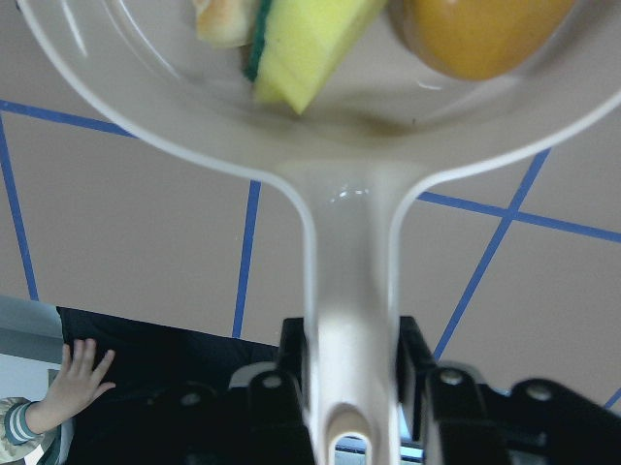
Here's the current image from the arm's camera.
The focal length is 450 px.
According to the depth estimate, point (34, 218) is 47 centimetres from the camera.
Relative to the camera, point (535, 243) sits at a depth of 45 centimetres.
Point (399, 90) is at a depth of 20 centimetres.
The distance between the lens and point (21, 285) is 52 centimetres.
